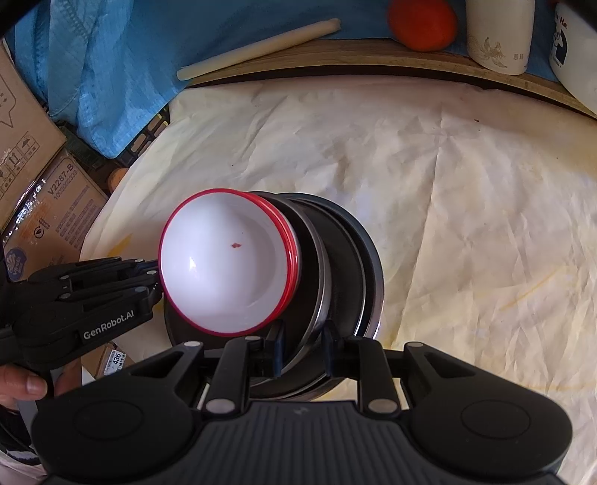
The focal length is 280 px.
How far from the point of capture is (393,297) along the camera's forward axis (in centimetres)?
19.3

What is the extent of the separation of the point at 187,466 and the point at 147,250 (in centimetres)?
29.2

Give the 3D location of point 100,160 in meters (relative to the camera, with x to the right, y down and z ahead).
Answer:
(-0.299, -0.150, 0.312)

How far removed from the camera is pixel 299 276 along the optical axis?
0.140 meters

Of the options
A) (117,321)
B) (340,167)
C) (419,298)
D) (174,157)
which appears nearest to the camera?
(117,321)

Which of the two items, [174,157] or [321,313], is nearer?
[321,313]

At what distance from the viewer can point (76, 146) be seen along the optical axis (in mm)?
281

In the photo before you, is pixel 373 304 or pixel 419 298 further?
pixel 419 298

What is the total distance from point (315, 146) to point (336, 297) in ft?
0.590

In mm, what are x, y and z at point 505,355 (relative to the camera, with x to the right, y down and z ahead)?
(144, 67, 150)

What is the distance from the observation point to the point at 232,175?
293 millimetres

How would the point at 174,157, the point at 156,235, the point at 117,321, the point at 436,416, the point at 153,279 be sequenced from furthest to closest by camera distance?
the point at 174,157, the point at 156,235, the point at 153,279, the point at 117,321, the point at 436,416

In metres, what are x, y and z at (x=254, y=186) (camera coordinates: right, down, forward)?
(-0.048, -0.076, 0.272)

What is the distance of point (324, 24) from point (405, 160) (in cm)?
19.5

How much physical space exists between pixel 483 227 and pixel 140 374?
23.5 centimetres

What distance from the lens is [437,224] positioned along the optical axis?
0.201 m

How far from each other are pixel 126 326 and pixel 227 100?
351mm

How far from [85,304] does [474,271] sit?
0.254 metres

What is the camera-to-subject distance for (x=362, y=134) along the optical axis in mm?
256

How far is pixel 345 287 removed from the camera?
0.532 ft

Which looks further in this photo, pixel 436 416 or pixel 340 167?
pixel 340 167

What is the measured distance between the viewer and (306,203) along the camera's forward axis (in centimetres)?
19.4

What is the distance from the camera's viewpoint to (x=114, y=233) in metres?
0.304
